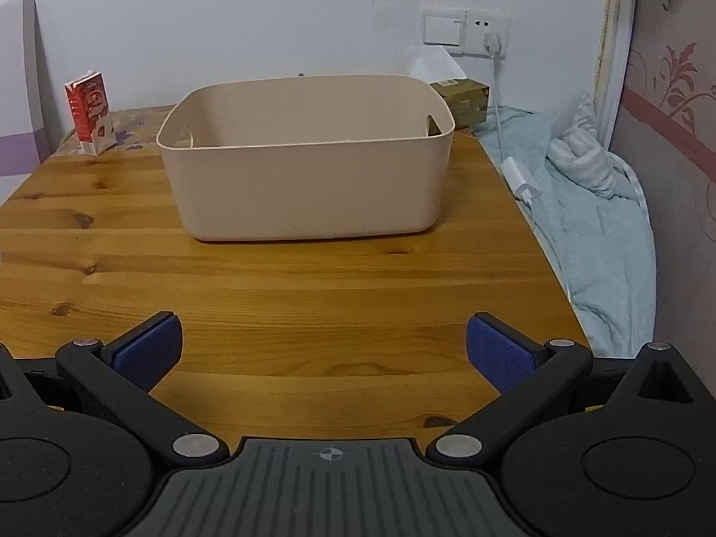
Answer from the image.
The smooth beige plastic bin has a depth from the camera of 0.39 m.
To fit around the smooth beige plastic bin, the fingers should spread 0.27 m.
